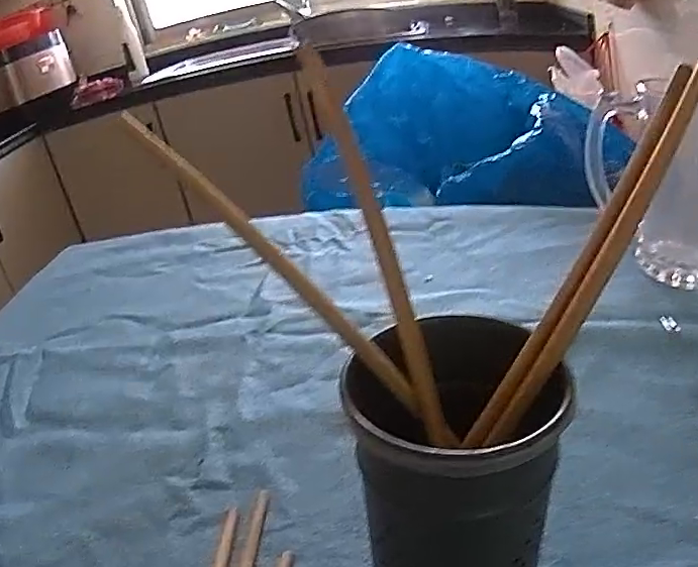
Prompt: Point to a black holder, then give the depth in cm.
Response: (461, 476), 17.9 cm

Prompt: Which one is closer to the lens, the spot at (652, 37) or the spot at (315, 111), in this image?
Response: the spot at (652, 37)

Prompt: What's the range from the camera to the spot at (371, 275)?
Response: approx. 49.4 cm

